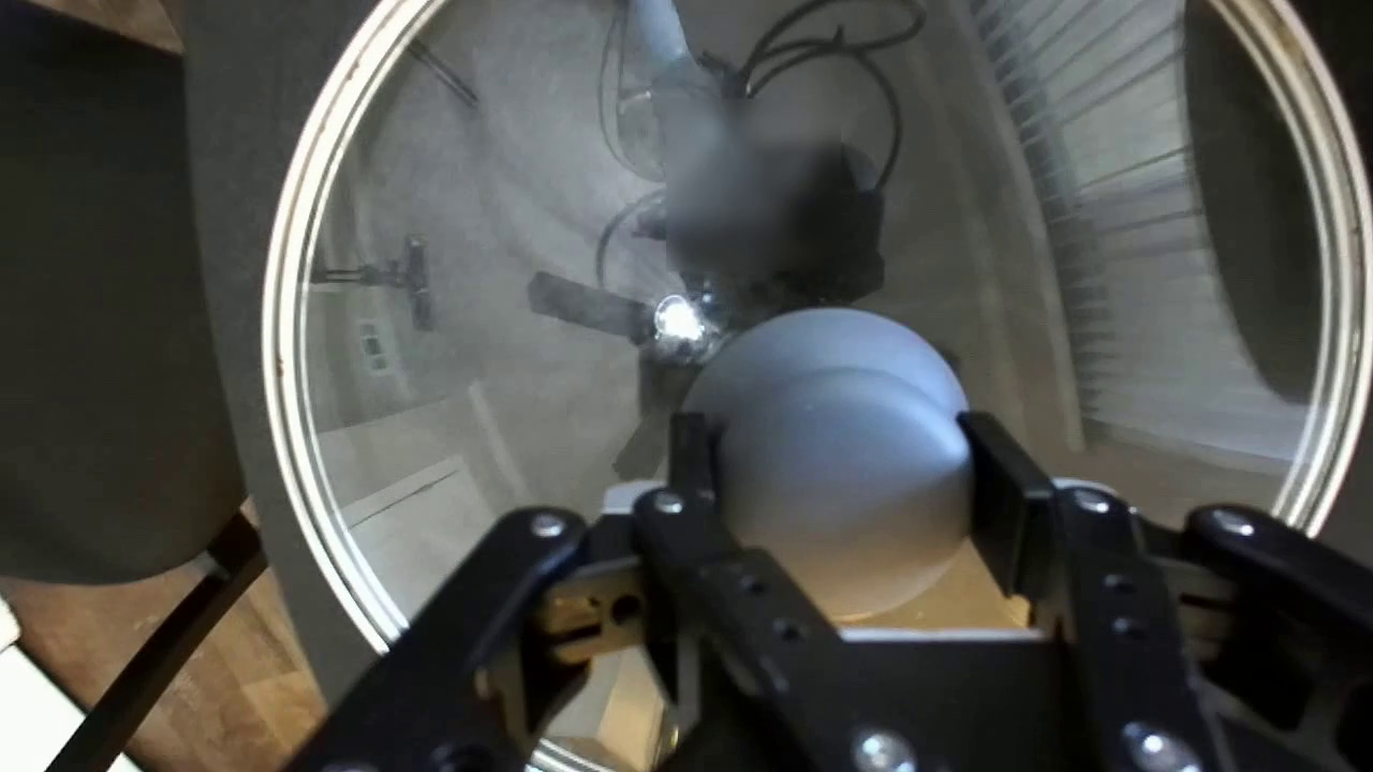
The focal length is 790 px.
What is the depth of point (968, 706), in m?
0.09
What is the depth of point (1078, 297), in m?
0.20
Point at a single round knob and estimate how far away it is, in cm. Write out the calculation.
Pixel: (843, 488)
Edge pixels: (792, 313), (901, 604)
Size in pixels = √((901 - 792)² + (604 - 313)²) = 311 px
Real size ≈ 6.0 cm
Distance from the camera = focal length × real size / size in pixels = 790 × 6.0 / 311 = 15.2 cm
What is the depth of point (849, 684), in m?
0.08
